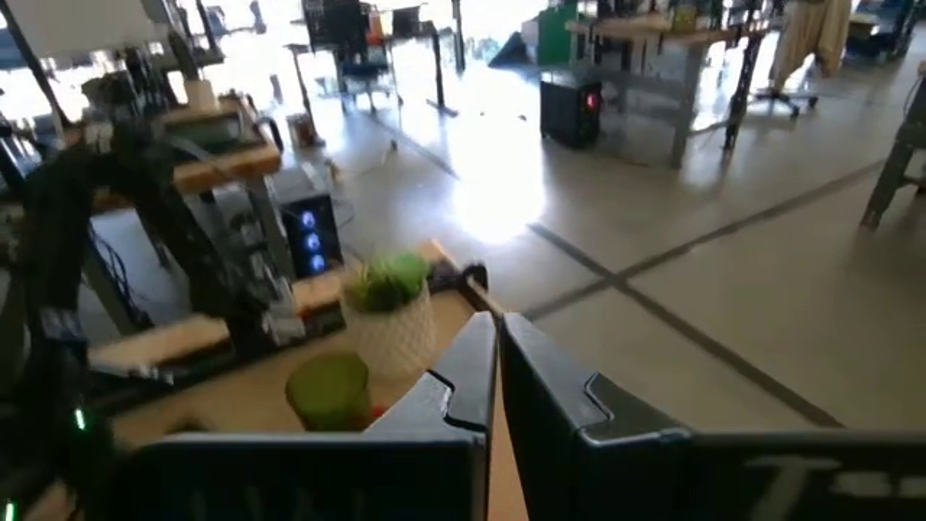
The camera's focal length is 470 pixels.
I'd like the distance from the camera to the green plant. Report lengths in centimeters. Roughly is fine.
67 centimetres.
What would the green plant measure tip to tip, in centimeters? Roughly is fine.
13 centimetres.
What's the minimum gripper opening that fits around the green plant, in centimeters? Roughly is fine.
8 centimetres.
